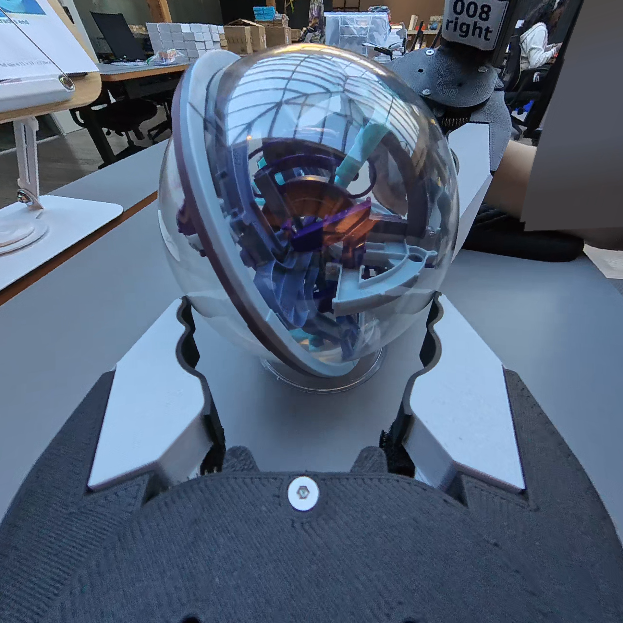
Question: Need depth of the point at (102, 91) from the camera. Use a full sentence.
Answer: The point at (102, 91) lies at roughly 2026 mm from the camera.

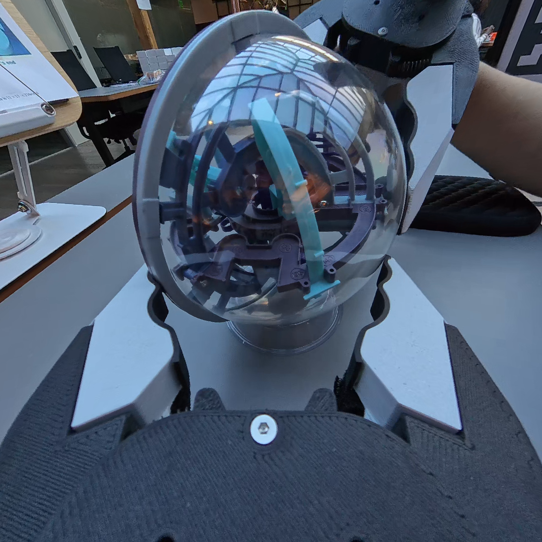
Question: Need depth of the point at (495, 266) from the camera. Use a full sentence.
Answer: The point at (495, 266) lies at roughly 232 mm from the camera.

